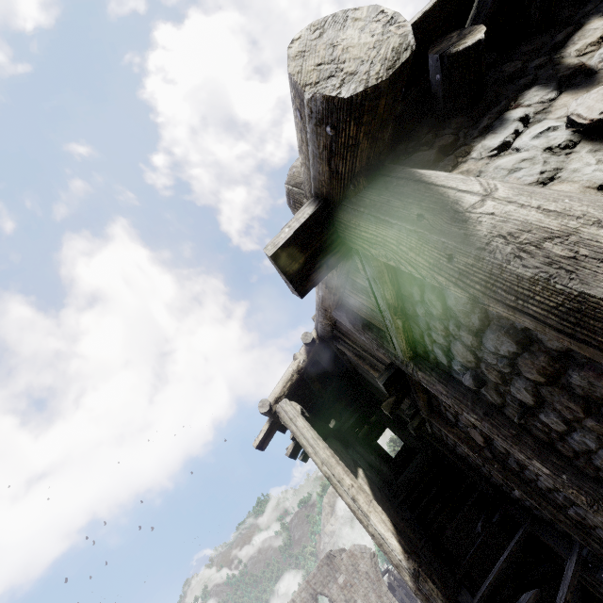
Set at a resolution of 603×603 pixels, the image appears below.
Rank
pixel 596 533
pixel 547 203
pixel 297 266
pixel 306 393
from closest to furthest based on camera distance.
pixel 547 203
pixel 297 266
pixel 596 533
pixel 306 393

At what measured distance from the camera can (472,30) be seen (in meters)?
1.81

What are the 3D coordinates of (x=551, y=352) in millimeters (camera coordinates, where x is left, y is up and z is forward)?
(-1343, -276, 1618)

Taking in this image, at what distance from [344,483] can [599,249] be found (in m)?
5.69

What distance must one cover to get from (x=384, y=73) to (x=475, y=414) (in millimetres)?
3089

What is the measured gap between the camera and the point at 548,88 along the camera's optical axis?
5.93ft

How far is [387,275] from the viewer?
91.3 inches

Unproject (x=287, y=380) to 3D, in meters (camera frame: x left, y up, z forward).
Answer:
(0.32, -1.87, 7.16)

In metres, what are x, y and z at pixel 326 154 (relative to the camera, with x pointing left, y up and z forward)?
(-0.13, 0.74, 1.52)

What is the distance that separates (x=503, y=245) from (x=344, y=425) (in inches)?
404

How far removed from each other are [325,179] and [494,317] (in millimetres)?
1277

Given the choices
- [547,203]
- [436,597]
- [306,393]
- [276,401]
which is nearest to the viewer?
[547,203]

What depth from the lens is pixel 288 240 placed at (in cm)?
182

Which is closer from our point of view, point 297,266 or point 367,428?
point 297,266

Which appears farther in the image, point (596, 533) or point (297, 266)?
point (596, 533)

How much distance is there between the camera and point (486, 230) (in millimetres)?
1247

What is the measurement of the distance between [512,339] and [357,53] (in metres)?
1.71

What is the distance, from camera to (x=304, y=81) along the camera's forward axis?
1.27 m

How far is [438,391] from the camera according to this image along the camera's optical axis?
335 centimetres

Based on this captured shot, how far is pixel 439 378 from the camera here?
3.29 m

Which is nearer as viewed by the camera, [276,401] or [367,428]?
[276,401]

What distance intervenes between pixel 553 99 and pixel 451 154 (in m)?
0.62

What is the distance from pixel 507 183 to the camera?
1.38m
